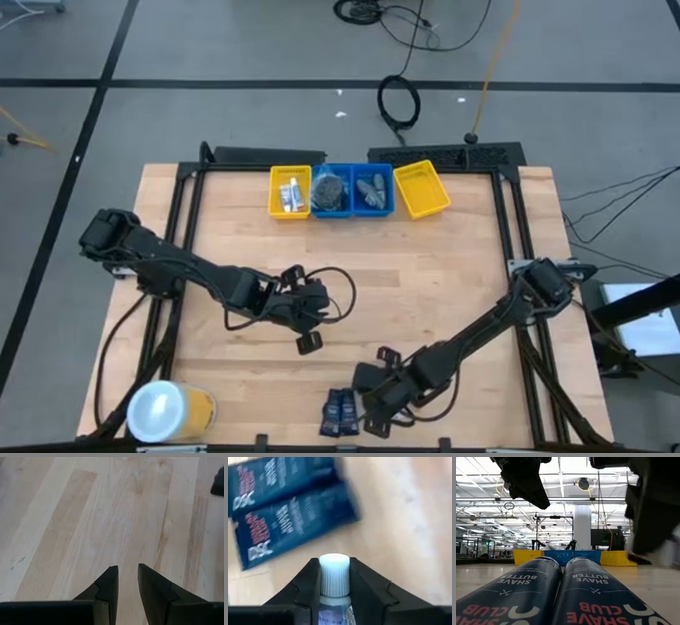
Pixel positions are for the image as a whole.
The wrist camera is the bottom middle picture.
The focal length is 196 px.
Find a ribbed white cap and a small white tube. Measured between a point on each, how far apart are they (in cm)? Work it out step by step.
Ribbed white cap: pixel (334, 571), depth ≈ 9.3 cm
Small white tube: pixel (334, 586), depth ≈ 9.2 cm
Difference in the image plane ≈ 0.7 cm
Depth difference = 9.3 − 9.2 = 0.1 cm
Straight-line distance = √(difference in the image plane² + depth difference²) = √(0.7² + 0.1²) = 0.7 cm
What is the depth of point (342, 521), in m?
0.119
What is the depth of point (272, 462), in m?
0.135
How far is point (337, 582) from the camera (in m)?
0.092
